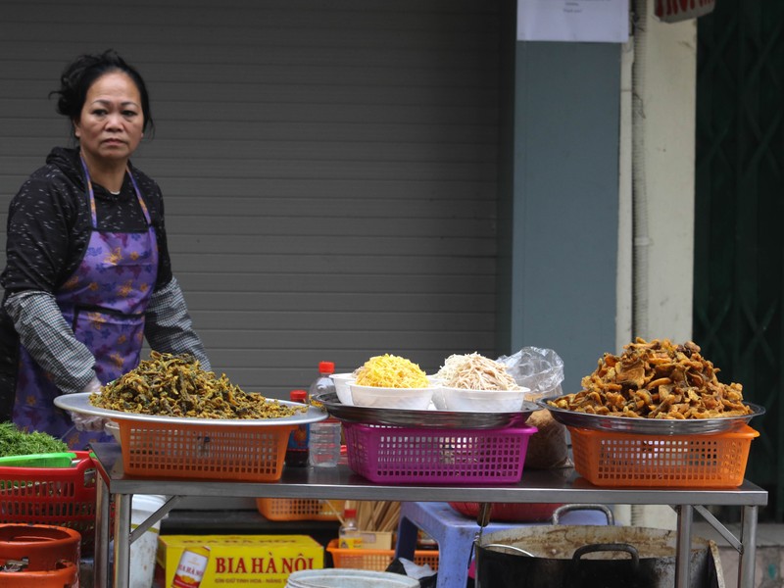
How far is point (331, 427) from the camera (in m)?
6.238
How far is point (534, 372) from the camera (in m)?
7.062
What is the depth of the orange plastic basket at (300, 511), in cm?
971.1
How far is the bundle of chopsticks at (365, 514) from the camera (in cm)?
963.3
